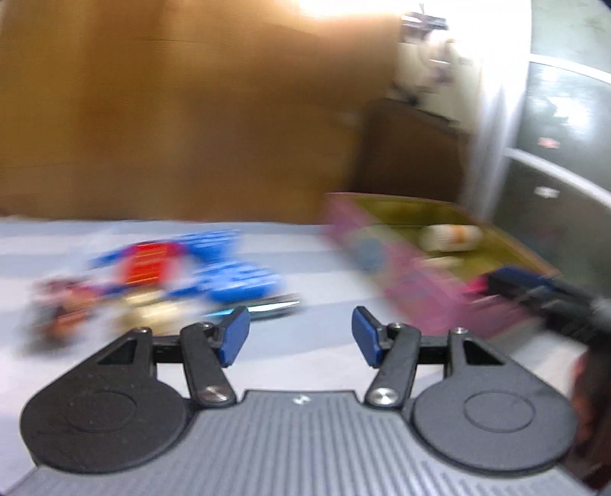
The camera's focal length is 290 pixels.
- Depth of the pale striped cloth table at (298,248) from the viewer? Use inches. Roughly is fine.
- 16 inches.
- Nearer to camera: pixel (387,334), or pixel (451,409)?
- Pixel (451,409).
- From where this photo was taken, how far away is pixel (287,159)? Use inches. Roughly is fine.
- 18 inches.
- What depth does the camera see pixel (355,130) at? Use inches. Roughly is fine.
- 19 inches.
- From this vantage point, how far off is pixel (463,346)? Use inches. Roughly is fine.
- 3 inches.
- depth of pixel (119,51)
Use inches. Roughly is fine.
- 10 inches.
